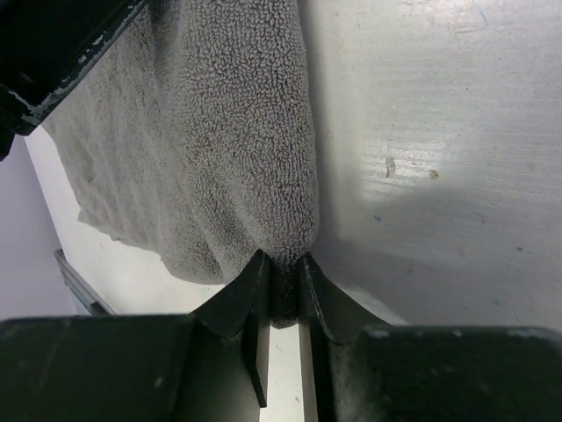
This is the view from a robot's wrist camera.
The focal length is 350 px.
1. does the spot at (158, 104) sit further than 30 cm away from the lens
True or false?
False.
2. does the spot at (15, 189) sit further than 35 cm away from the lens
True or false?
True.
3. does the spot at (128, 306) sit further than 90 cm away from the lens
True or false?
False.
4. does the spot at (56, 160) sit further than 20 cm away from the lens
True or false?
True.
